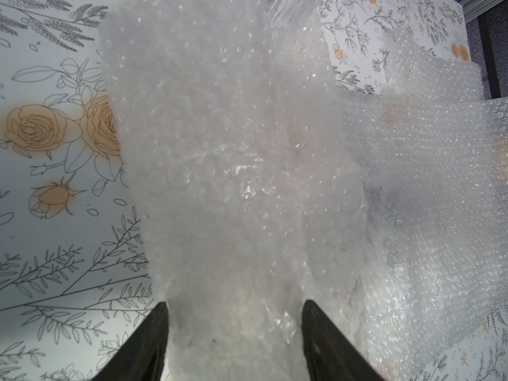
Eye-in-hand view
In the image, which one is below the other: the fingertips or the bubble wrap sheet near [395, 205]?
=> The fingertips.
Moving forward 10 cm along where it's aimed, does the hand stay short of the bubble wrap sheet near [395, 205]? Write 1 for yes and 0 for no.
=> 1
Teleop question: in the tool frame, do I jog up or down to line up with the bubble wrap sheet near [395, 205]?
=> Down.
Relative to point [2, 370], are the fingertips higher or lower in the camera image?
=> Higher.
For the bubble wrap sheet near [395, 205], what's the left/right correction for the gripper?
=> Right: 19.2 cm.
